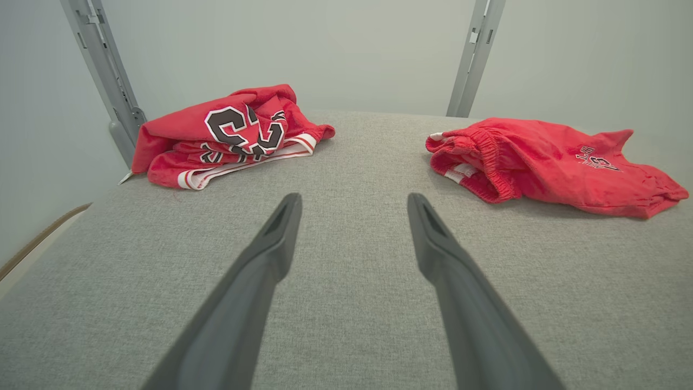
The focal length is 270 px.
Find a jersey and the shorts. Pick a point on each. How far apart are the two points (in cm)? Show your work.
Jersey: at (216, 141), depth: about 28.8 cm
Shorts: at (541, 163), depth: about 26.6 cm
Difference across the image: about 34.2 cm
Depth difference = 28.8 - 26.6 = 2.2 cm
Distance = sqrt(difference across the image^2 + depth difference^2) = sqrt(34.2^2 + 2.2^2) = 34.3 cm
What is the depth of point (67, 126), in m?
0.56
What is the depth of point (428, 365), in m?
0.18
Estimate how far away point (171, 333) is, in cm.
18.6
